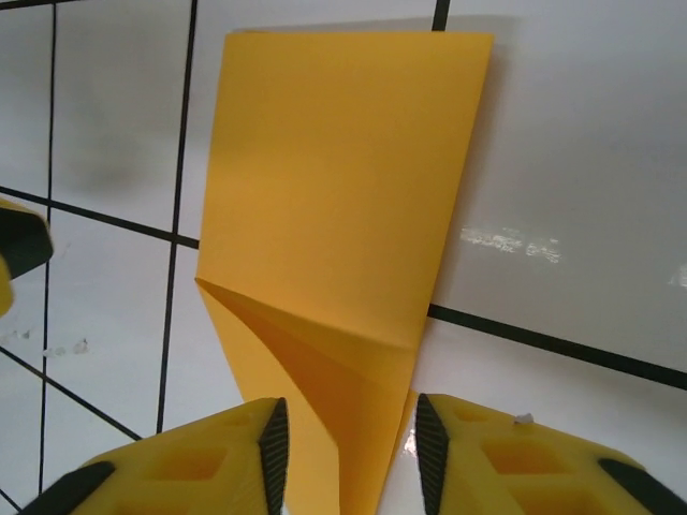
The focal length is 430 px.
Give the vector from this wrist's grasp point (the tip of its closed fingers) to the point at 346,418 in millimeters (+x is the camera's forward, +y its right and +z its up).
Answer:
(44, -1, -16)

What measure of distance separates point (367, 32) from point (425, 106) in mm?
31

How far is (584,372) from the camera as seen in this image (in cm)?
10.6

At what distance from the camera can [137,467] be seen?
6.3 cm

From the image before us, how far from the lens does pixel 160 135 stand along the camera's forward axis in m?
0.18

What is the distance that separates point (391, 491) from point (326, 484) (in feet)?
0.07

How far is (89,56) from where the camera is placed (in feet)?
0.65

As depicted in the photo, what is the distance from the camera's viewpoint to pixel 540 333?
111mm

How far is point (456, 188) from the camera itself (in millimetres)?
118

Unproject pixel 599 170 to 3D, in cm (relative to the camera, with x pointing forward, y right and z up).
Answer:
(10.1, 6.2, 2.2)

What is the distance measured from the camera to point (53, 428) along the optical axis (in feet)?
0.79

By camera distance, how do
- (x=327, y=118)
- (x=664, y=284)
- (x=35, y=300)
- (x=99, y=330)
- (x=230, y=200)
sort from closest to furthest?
(x=664, y=284) < (x=327, y=118) < (x=230, y=200) < (x=99, y=330) < (x=35, y=300)

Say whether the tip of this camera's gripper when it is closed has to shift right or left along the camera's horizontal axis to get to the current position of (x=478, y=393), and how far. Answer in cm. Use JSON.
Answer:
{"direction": "right", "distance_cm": 3.6}

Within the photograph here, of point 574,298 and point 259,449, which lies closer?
point 259,449

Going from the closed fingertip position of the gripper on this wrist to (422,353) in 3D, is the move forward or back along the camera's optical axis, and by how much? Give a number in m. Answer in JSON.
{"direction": "forward", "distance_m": 0.034}

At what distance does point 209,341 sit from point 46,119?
154mm

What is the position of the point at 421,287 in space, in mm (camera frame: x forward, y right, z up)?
(125, 23, -7)

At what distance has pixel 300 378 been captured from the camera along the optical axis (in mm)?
144

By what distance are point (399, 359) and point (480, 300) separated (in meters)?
0.03

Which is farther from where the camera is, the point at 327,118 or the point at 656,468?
the point at 327,118

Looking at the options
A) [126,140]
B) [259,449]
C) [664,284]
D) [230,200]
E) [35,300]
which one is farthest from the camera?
[35,300]

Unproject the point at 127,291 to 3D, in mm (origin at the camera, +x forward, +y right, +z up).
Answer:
(197, -101, -14)

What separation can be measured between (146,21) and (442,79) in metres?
0.13

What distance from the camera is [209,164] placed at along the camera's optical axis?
0.16m

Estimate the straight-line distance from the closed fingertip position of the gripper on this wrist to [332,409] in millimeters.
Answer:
48

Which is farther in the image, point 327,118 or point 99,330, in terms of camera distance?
point 99,330

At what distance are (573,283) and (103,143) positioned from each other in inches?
7.94
